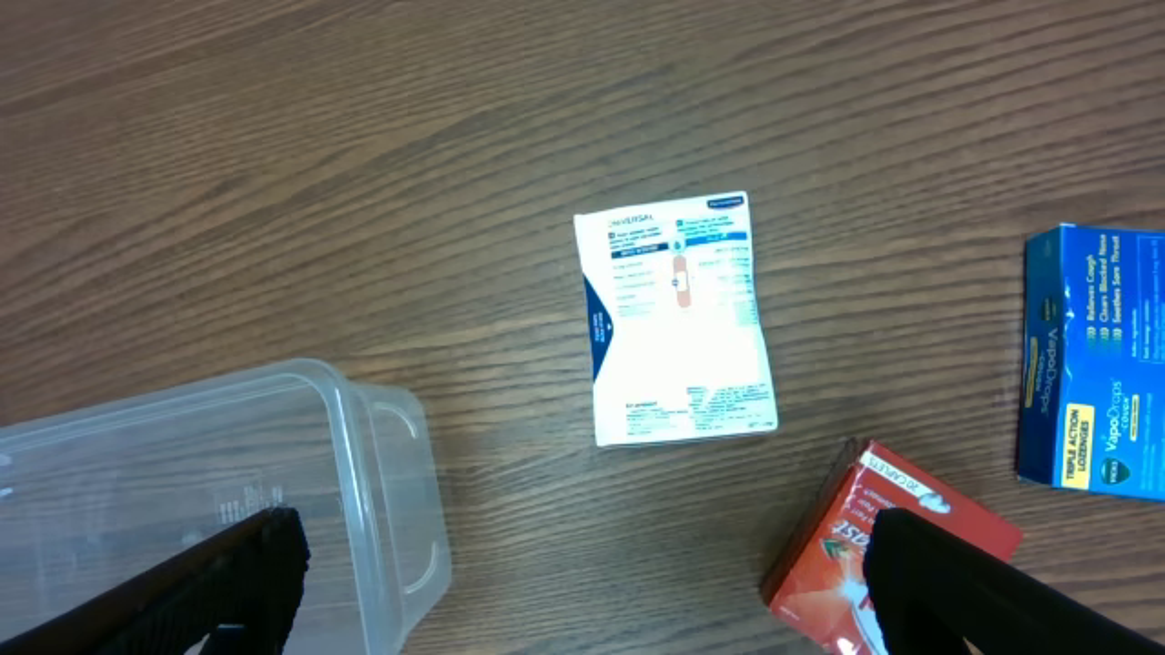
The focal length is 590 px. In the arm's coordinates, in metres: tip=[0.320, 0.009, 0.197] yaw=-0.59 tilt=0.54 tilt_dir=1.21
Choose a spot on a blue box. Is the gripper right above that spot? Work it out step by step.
Blue box: pixel (1094, 321)
Going straight down, the gripper lands at: (629, 442)
Error right in the image ≈ 0.195 m
Error up in the image ≈ 0.054 m
Image right, in the arm's axes = (cos(yaw), sin(yaw)) = (cos(-0.59), sin(-0.59)) = (0.831, -0.556)
Image up, in the arm's axes = (-sin(yaw), cos(yaw)) = (0.556, 0.831)
Move = error right × image right + error up × image up = 0.195 × (0.831, -0.556) + 0.054 × (0.556, 0.831) = (0.192, -0.064) m
New position = tip + move = (0.320, 0.009) + (0.192, -0.064) = (0.512, -0.055) m
Distance to move = √(0.192² + (-0.064)²) = 0.202 m
Lined up (within 0.02 m)? 0.202 ≥ 0.02, so no
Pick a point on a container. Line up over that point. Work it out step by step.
Container: pixel (131, 473)
Going straight down, the gripper lands at: (629, 442)
Error right in the image ≈ -0.293 m
Error up in the image ≈ -0.030 m
Image right, in the arm's axes = (cos(yaw), sin(yaw)) = (cos(-0.59), sin(-0.59)) = (0.831, -0.556)
Image up, in the arm's axes = (-sin(yaw), cos(yaw)) = (0.556, 0.831)
Move = error right × image right + error up × image up = -0.293 × (0.831, -0.556) + (-0.030) × (0.556, 0.831) = (-0.260, 0.138) m
New position = tip + move = (0.320, 0.009) + (-0.260, 0.138) = (0.060, 0.147) m
Distance to move = √((-0.260)² + 0.138²) = 0.294 m
Lined up before moving (within 0.02 m)? 0.294 ≥ 0.02, so no
